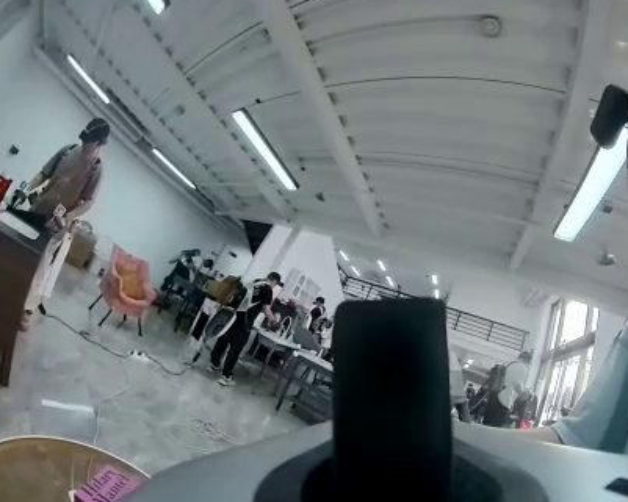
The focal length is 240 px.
Along the optical axis, the spot at (260, 144) lies beyond the spot at (381, 80) by 1.14 m.
Along the optical axis, the spot at (243, 423) lies beyond the spot at (503, 93) by 0.89 m.
Along the optical axis, the spot at (268, 426) lies beyond the spot at (552, 100) by 1.23 m.
Seen from the camera, the spot at (484, 102) lies at a depth of 1.47 m.
The spot at (260, 144) lies at a distance from the spot at (381, 80) of about 1.68 m.
As the crow flies, the spot at (552, 100) to the spot at (484, 102) is 0.53 m.
